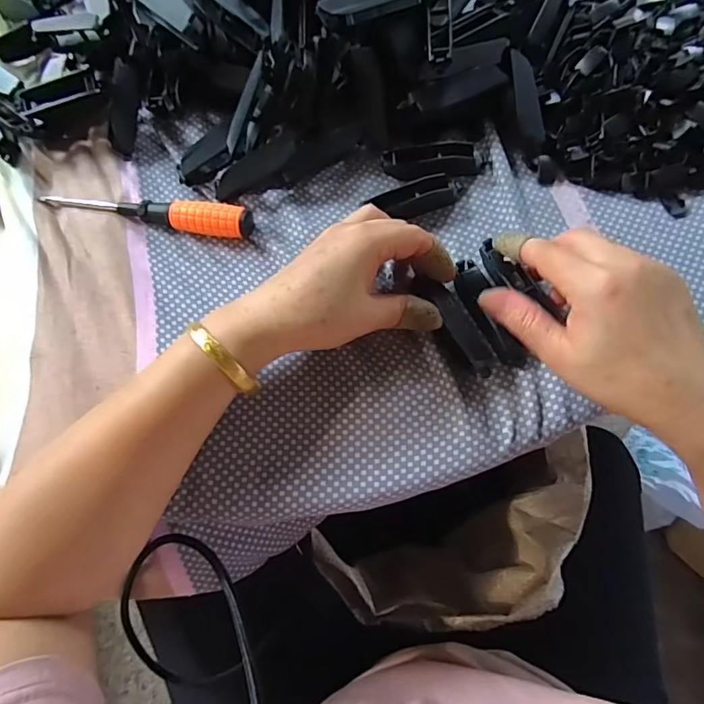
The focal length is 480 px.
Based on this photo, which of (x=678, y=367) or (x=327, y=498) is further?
(x=327, y=498)

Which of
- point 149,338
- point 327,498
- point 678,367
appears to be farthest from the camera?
point 149,338

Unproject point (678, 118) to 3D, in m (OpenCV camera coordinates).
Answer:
(0.225, -0.161, 0.328)

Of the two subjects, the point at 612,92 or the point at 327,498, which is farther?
the point at 612,92

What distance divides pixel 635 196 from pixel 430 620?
16.35 inches

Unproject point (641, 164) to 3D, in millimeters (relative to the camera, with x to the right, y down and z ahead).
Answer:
(204, -132, 335)

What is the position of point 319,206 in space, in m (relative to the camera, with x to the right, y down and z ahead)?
(-0.024, -0.105, 0.345)

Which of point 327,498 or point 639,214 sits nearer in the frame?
point 327,498

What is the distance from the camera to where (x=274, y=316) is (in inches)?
9.70

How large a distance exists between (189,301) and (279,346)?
10.9 centimetres

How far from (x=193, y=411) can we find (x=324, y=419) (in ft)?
0.263

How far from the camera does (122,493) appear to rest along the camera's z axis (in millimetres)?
244

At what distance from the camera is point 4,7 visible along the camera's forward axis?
410mm

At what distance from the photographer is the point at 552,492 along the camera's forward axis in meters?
0.488

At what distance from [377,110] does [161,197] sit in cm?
17.0

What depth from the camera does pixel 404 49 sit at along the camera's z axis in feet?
1.054

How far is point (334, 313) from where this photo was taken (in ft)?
0.832

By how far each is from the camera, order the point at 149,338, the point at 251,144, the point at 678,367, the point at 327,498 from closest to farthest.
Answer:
the point at 678,367 → the point at 327,498 → the point at 149,338 → the point at 251,144

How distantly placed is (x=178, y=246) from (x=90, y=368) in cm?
10.2

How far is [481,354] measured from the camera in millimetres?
295

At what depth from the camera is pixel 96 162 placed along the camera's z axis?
14.26 inches

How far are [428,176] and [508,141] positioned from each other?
0.239ft

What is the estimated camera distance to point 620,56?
1.089ft
